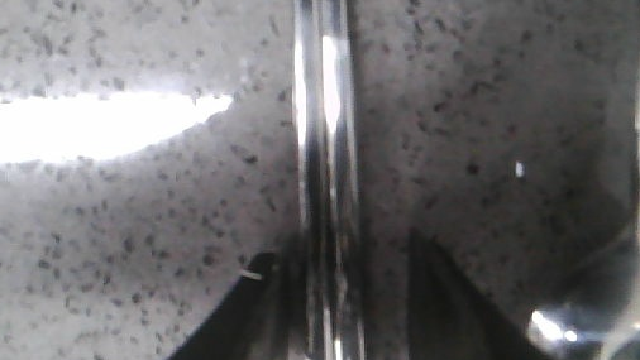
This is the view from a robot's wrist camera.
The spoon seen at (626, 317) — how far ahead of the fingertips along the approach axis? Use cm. Around 1.1 centimeters.
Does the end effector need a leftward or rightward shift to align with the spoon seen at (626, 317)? Right.
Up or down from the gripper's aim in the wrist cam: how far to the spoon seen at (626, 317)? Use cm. Down by 1.2 centimeters.
